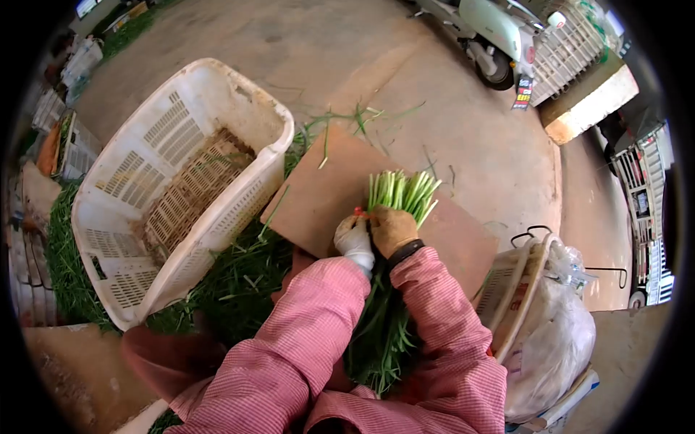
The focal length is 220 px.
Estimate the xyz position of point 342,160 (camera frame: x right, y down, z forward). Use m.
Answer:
(0.002, -0.138, 0.509)

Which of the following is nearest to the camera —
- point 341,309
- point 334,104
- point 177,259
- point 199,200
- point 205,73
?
point 341,309

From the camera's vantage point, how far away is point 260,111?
493 mm

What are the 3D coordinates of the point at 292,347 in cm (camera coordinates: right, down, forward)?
(-6.1, 15.8, 23.7)

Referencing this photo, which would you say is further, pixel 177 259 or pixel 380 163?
pixel 380 163

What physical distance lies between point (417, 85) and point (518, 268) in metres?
1.011

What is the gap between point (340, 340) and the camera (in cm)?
28.0

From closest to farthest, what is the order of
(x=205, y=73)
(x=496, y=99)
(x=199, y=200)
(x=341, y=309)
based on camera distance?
(x=341, y=309), (x=205, y=73), (x=199, y=200), (x=496, y=99)

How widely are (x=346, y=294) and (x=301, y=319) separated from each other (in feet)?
0.250

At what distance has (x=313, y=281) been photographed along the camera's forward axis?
31.5 cm

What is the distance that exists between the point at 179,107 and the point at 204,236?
476mm

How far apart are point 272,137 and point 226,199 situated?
0.273 m

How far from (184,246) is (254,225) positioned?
0.342 meters

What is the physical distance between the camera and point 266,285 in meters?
0.608

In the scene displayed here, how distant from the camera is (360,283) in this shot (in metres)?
0.329

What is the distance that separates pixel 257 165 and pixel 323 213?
0.175m

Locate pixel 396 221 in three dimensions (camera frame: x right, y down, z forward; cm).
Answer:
(8.4, 0.2, 33.1)

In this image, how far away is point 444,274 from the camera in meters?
0.292

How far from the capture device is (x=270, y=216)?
46.4 centimetres

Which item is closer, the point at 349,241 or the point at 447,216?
the point at 349,241

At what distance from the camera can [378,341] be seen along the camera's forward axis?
0.373 meters

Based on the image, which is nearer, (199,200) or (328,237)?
(328,237)

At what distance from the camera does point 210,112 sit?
641mm
